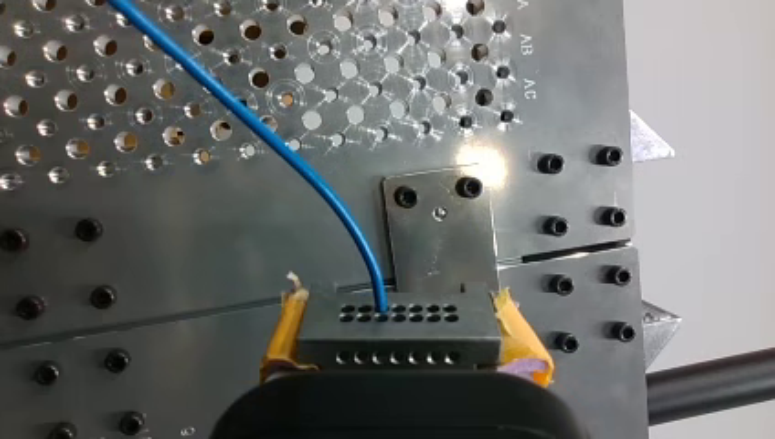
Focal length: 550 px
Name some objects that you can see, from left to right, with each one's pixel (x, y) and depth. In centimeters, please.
black screw: [13, 240], 23.5 cm
black screw: [30, 308], 24.0 cm
black screw: [46, 374], 24.5 cm
black screw: [90, 229], 23.9 cm
black screw: [105, 297], 24.4 cm
black screw: [117, 361], 24.9 cm
black screw: [404, 196], 25.3 cm
black screw: [467, 187], 25.2 cm
black screw: [552, 163], 26.4 cm
black screw: [560, 284], 27.0 cm
black screw: [567, 342], 27.8 cm
metal plate: [604, 381], 28.6 cm
black screw: [611, 156], 26.8 cm
black screw: [615, 216], 27.1 cm
black screw: [620, 277], 27.7 cm
black screw: [622, 331], 28.1 cm
black tube: [721, 385], 33.4 cm

